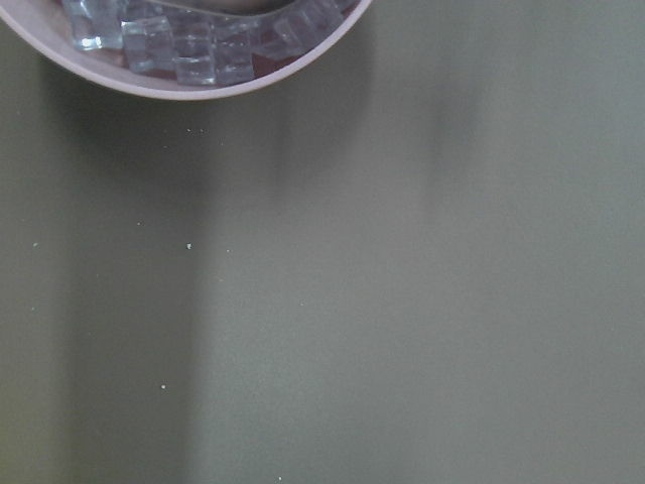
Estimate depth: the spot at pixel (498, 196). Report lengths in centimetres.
31.2 centimetres
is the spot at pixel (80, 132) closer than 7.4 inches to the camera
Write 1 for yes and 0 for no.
0
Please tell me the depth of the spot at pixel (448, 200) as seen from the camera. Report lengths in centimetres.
31.1 centimetres
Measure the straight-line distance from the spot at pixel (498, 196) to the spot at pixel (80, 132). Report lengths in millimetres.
274 millimetres
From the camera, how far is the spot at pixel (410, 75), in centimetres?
29.9 centimetres
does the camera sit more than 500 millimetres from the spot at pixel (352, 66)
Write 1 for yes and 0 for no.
0
